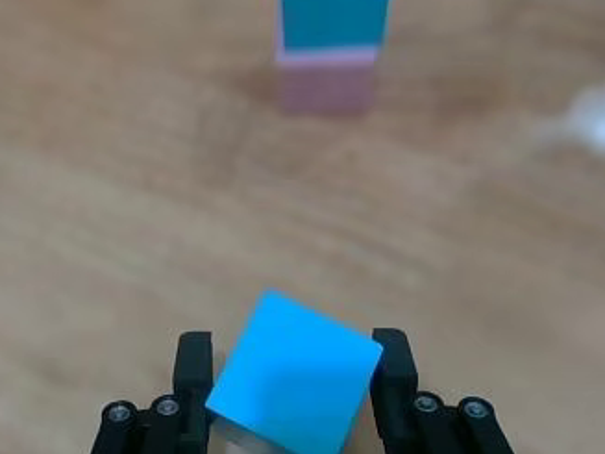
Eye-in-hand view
Q1. Out of the tilted light blue block at [293, 378] and the spot at pixel [308, 89], which one is the farther away?
A1. The spot at pixel [308, 89].

Q2. Out of the spot at pixel [546, 382] and the spot at pixel [147, 112], which one is the farther away?
A2. The spot at pixel [147, 112].

Q3. Out of the spot at pixel [400, 91] and the spot at pixel [45, 341], which one is the farther away?
A3. The spot at pixel [400, 91].

Q4. Tell me how far into the scene the spot at pixel [202, 206] sits, measured from the camera.
A4. 23.1 cm.

Q5. Depth reading at the spot at pixel [432, 232]?
A5. 22.6 cm.

Q6. Measure the straight-line distance from the spot at pixel [546, 382] to the tilted light blue block at [293, 378].
A6. 8.9 cm.

